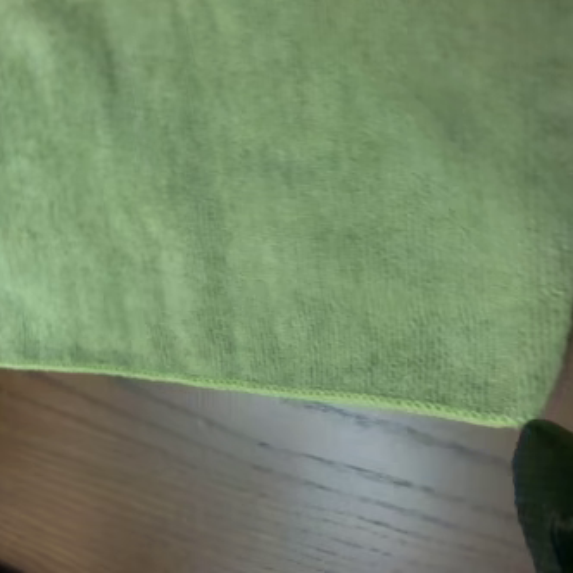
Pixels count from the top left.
The approach depth from the fingertips to the green cloth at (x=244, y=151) is about 123 millimetres.
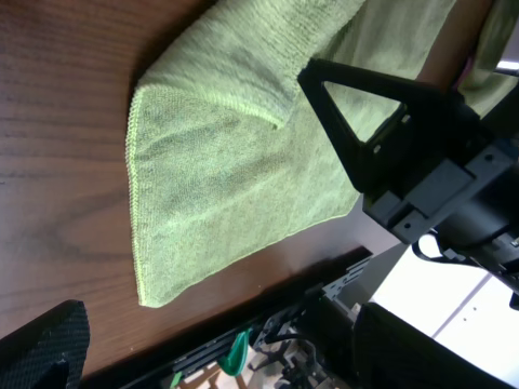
The approach depth from the fingertips to the green cloth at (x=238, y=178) is about 167 millimetres.
